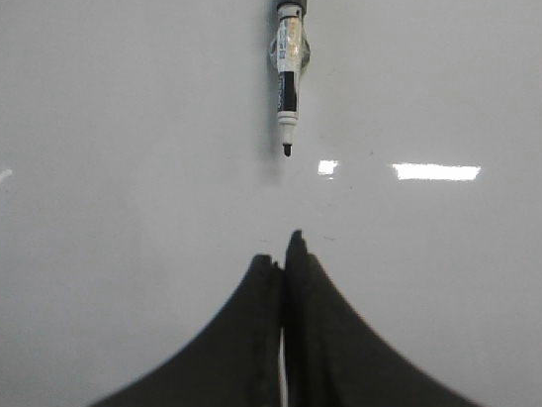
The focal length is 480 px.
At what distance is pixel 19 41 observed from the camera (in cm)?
36.2

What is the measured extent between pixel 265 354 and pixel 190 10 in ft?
1.105

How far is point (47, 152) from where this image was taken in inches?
14.21

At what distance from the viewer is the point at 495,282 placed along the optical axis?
356mm

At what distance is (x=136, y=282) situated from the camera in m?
0.362

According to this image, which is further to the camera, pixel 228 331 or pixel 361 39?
pixel 361 39

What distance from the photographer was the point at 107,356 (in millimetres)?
363

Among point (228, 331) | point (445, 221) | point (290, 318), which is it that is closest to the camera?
point (228, 331)

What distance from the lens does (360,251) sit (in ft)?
1.174

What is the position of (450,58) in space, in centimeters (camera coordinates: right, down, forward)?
(13.5, -10.9, 35.8)

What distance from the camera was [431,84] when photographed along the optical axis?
358 mm

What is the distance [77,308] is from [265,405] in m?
0.333

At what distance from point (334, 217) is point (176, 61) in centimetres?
16.6

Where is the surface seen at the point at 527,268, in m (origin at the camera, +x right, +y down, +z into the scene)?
(0.188, 0.048, 0.355)

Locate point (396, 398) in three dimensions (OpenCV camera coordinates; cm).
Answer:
(1.6, 2.5, 6.4)

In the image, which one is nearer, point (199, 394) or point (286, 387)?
point (199, 394)

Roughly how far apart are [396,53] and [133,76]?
7.80 inches

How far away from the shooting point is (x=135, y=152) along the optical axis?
362mm

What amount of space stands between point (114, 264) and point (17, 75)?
15.6 cm

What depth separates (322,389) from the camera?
7.3cm

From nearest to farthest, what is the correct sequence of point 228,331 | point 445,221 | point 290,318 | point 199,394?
point 199,394 < point 228,331 < point 290,318 < point 445,221

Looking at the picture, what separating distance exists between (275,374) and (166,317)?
0.301 m
